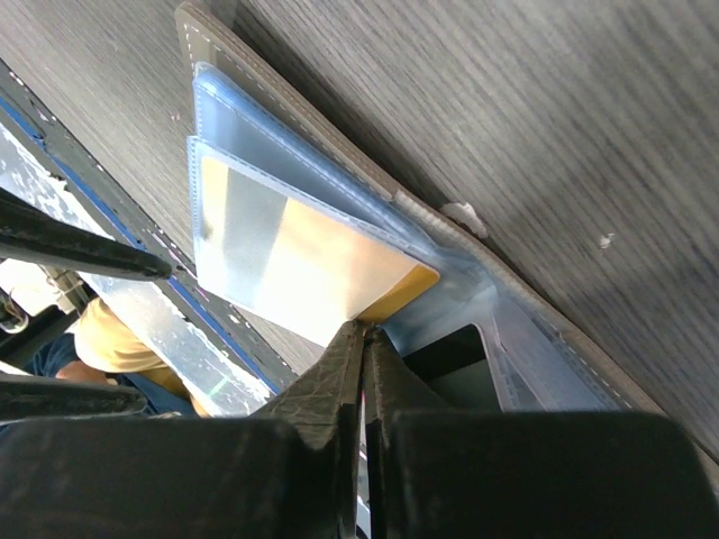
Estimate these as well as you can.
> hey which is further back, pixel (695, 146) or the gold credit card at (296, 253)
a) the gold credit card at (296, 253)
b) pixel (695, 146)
a) the gold credit card at (296, 253)
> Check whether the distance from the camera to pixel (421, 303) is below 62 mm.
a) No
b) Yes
a) No
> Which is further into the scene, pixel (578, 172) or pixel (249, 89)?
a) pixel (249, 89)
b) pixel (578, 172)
a) pixel (249, 89)
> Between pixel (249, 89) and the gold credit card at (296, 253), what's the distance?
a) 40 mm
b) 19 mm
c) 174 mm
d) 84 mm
a) 40 mm
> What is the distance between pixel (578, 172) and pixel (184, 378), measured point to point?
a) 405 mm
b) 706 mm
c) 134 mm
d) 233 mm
b) 706 mm
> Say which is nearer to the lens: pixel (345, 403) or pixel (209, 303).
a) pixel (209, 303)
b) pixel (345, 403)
b) pixel (345, 403)
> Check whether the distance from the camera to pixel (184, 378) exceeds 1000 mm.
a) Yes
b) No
b) No
